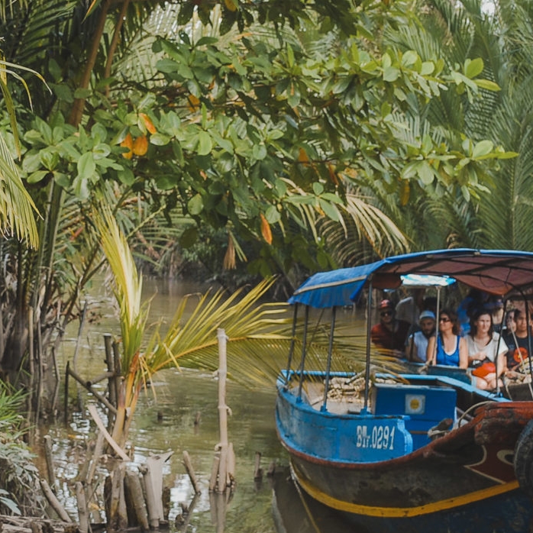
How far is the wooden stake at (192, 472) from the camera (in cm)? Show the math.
Opposite edges: (183, 450), (199, 494)
Real span ≈ 35.0 cm
Apparent span = √((199 − 183)² + (494 − 450)²) = 47 px
Focal length ≈ 1020 px
Distance from the camera = focal length × real span ÷ apparent span = 1020 × 35.0 ÷ 47 = 759.6 cm
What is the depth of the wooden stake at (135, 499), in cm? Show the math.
Opposite edges: (130, 468), (142, 530)
Real span ≈ 43.5 cm
Apparent span = √((142 − 130)² + (530 − 468)²) = 63 px
Distance from the camera = focal length × real span ÷ apparent span = 1020 × 43.5 ÷ 63 = 704.3 cm
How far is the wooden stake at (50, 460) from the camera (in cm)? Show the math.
Opposite edges: (45, 434), (52, 486)
Real span ≈ 36.6 cm
Apparent span = √((52 − 45)² + (486 − 434)²) = 52 px
Distance from the camera = focal length × real span ÷ apparent span = 1020 × 36.6 ÷ 52 = 717.9 cm
